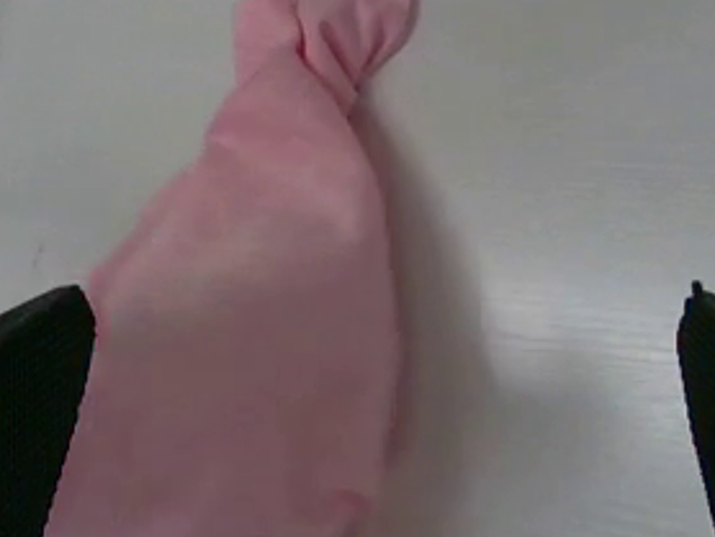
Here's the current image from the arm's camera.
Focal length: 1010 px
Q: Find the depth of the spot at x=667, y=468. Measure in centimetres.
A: Depth: 37.9 centimetres.
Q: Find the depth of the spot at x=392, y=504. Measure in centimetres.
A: Depth: 44.5 centimetres.
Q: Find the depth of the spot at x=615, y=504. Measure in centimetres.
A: Depth: 38.8 centimetres.
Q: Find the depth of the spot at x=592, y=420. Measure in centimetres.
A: Depth: 39.9 centimetres.
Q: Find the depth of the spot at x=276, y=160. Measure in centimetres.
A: Depth: 46.5 centimetres.
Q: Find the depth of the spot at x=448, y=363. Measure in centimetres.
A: Depth: 44.1 centimetres.
